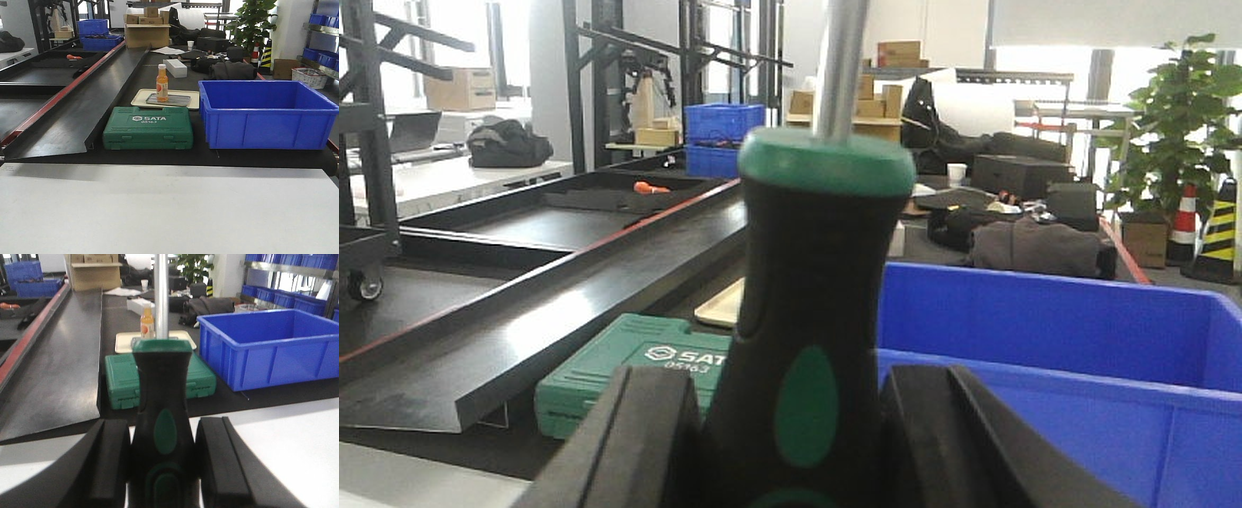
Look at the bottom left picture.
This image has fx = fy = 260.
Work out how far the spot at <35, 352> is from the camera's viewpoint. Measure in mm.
1112 mm

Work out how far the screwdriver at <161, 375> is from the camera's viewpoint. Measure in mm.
105 mm

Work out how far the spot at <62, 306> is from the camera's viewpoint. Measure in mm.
1834 mm

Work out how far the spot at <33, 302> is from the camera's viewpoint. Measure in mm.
2310 mm

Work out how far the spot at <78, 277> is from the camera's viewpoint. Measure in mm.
2322 mm

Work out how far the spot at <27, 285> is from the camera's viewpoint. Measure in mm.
2580 mm

